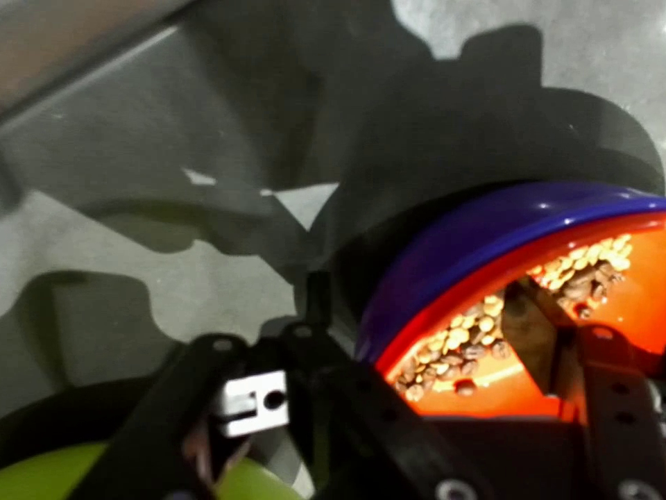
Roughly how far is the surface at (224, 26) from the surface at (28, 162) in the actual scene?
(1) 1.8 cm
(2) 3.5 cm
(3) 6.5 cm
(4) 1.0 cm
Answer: (3)
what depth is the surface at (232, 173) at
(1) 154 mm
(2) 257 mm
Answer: (1)
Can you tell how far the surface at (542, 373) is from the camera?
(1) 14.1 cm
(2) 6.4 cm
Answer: (1)
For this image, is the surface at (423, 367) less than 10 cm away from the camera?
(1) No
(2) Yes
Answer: (1)
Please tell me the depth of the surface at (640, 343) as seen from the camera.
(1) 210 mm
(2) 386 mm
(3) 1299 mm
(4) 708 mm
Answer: (1)
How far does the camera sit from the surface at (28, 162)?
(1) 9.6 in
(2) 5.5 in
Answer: (2)
